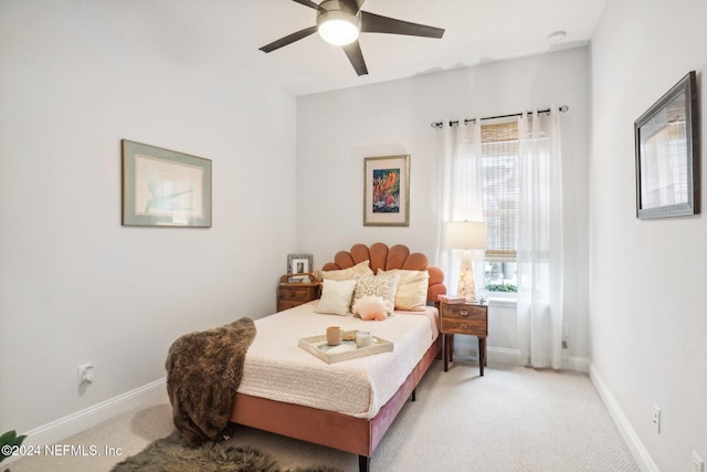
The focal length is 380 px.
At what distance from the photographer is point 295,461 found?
2154 millimetres

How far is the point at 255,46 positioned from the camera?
3.56 metres

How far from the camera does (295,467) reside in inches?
82.8

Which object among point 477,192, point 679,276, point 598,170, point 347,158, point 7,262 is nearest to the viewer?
point 679,276

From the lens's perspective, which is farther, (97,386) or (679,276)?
(97,386)

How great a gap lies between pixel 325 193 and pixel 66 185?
2709mm

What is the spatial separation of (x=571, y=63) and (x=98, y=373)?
186 inches

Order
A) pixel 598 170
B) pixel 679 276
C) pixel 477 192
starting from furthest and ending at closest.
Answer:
pixel 477 192, pixel 598 170, pixel 679 276

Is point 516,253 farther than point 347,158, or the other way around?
point 347,158

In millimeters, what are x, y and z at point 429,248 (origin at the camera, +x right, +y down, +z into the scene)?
(833, 134, 4141)

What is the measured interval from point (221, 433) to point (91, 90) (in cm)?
244

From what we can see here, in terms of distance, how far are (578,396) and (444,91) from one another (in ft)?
10.3

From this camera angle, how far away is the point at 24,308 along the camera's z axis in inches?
88.5

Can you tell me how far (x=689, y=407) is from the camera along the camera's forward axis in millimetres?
1572

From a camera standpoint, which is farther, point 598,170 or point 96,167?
point 598,170

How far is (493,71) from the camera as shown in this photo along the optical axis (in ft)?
12.7

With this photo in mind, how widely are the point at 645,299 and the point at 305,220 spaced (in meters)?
3.55

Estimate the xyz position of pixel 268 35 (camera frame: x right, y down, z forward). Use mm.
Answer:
(-751, -1776, 3340)

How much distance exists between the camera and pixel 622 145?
2.51 m

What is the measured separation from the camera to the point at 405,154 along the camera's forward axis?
13.9 ft

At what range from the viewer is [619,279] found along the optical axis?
8.47 ft

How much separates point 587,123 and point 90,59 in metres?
4.10

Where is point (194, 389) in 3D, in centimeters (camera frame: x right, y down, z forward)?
(-95, 92, 225)
